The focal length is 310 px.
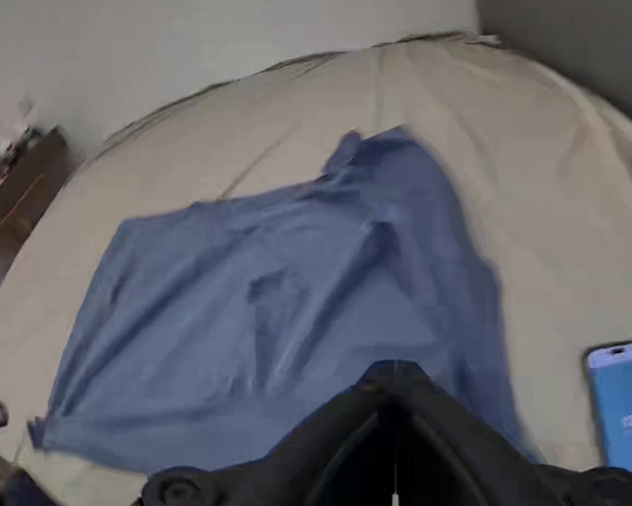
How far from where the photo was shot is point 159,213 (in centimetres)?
58.7

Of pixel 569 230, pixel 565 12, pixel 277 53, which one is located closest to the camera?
pixel 569 230

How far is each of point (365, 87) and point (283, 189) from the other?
452 mm

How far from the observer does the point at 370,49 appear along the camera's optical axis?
3.504ft

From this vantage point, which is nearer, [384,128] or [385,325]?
[385,325]

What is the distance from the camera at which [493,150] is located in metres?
0.437

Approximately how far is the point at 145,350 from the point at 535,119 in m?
0.768

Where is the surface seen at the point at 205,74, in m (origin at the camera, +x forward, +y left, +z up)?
(1.266, 0.556, 0.798)

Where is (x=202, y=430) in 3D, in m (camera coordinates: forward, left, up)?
(0.281, 0.125, -0.178)

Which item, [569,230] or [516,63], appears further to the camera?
[516,63]

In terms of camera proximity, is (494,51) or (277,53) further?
(277,53)

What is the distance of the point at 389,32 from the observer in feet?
3.577

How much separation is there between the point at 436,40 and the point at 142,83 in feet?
4.506

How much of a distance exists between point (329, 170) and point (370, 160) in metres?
0.070

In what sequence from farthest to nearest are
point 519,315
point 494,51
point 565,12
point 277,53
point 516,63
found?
point 277,53 → point 494,51 → point 516,63 → point 565,12 → point 519,315

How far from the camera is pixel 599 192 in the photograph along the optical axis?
31.2cm

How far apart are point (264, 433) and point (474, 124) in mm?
588

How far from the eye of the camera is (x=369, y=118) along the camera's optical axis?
60.8 cm

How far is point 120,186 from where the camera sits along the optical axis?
0.763 meters

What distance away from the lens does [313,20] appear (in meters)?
1.079

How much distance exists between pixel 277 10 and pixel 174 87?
60.4 cm

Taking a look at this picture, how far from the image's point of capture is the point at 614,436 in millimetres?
147

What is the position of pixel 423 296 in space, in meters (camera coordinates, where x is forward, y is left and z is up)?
(0.309, -0.110, -0.046)
